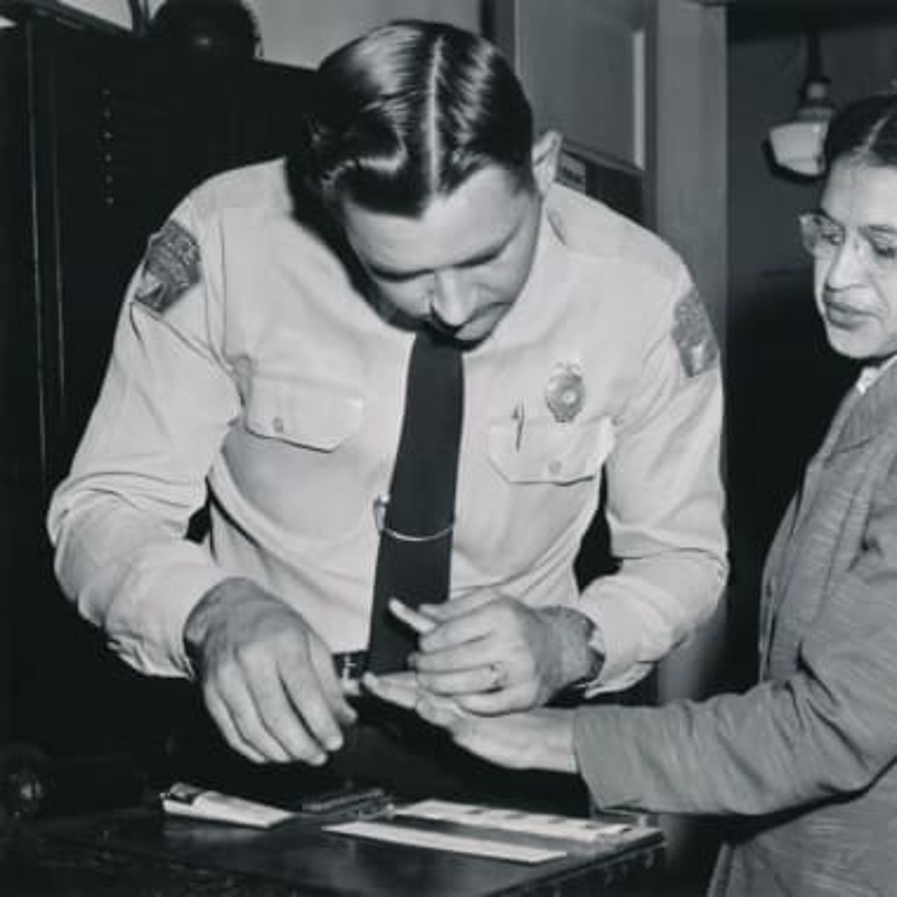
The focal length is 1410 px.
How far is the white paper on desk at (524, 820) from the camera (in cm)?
135.3
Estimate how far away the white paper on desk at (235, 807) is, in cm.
138.7
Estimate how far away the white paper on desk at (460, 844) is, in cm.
128.5
